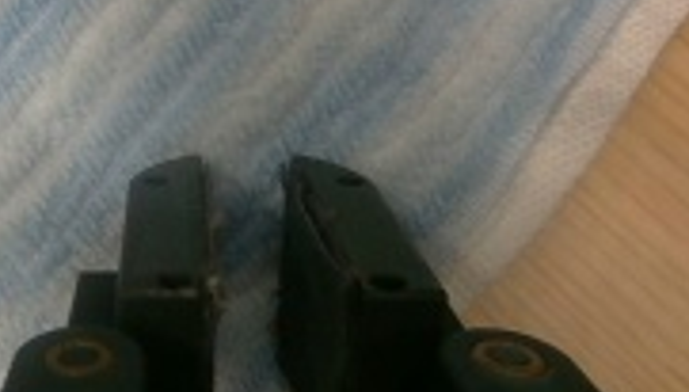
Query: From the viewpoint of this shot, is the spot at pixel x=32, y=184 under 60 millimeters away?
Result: No
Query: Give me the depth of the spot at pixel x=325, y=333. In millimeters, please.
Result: About 80 millimeters
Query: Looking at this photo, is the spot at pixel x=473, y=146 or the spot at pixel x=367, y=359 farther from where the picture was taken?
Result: The spot at pixel x=473, y=146
